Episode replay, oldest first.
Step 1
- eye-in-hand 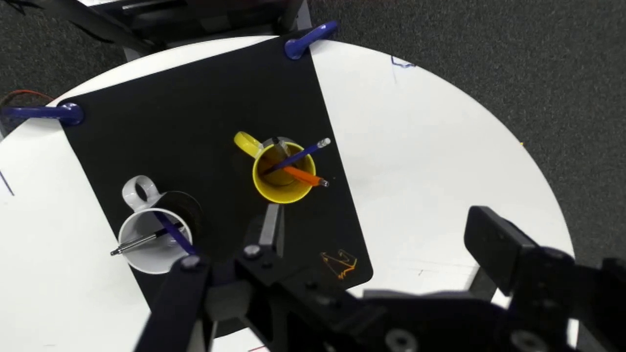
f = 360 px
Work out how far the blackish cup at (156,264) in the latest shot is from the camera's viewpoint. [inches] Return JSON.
{"answer_in": 18}
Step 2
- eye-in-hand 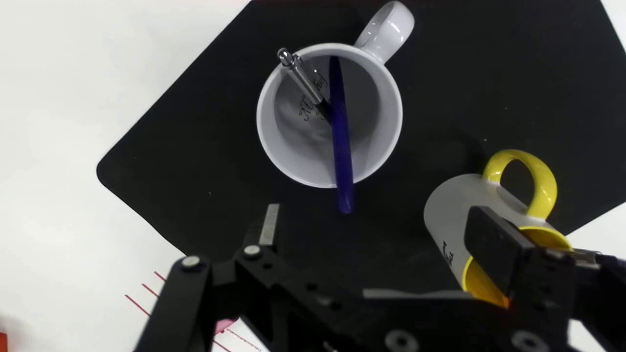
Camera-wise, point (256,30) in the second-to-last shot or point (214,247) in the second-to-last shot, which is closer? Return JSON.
{"answer": "point (214,247) in the second-to-last shot"}
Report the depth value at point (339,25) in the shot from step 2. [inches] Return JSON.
{"answer_in": 11}
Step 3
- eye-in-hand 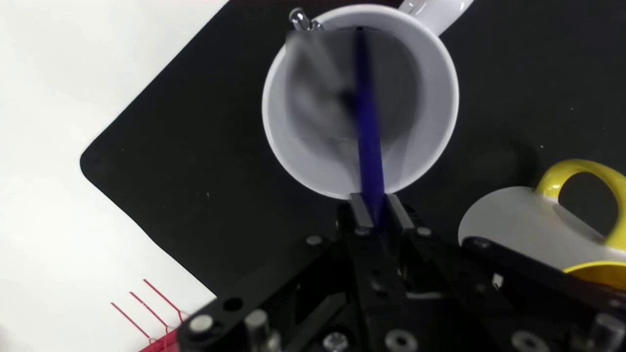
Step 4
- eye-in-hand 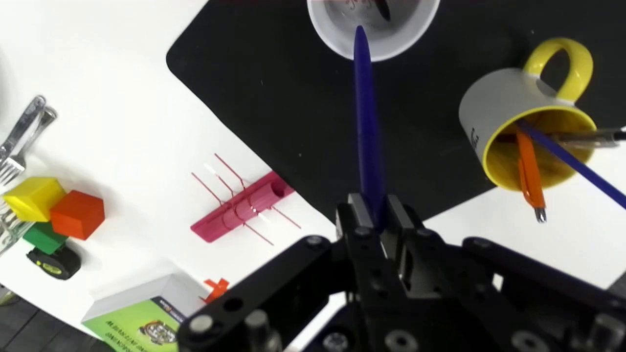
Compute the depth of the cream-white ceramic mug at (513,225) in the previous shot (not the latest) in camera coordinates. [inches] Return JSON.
{"answer_in": 9}
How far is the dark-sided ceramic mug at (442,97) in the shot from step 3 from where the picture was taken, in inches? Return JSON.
{"answer_in": 6}
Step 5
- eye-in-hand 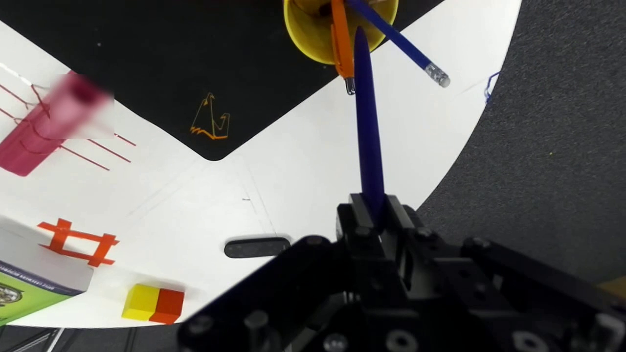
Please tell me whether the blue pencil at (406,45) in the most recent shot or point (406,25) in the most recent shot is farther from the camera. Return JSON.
{"answer": "point (406,25) in the most recent shot"}
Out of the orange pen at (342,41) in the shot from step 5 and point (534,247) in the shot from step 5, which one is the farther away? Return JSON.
{"answer": "point (534,247) in the shot from step 5"}
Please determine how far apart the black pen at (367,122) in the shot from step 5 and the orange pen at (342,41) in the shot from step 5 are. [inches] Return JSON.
{"answer_in": 4}
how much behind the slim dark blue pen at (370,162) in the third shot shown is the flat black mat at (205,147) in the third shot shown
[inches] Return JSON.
{"answer_in": 4}
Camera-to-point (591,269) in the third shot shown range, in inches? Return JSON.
{"answer_in": 9}
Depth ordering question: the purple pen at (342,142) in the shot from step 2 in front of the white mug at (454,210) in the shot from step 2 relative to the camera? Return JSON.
{"answer": true}
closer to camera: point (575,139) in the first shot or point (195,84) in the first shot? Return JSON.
{"answer": "point (195,84) in the first shot"}
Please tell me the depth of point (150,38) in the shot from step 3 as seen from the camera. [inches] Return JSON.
{"answer_in": 10}
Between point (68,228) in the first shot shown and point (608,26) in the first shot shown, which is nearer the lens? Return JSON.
{"answer": "point (68,228) in the first shot shown"}
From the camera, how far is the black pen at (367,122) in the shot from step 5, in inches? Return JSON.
{"answer_in": 7}
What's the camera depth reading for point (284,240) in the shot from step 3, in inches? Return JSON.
{"answer_in": 12}
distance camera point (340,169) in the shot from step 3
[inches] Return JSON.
{"answer_in": 8}
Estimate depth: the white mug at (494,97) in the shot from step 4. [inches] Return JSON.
{"answer_in": 12}
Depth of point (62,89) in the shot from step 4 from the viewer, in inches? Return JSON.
{"answer_in": 17}
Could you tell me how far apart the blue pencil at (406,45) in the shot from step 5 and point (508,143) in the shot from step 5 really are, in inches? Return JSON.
{"answer_in": 59}
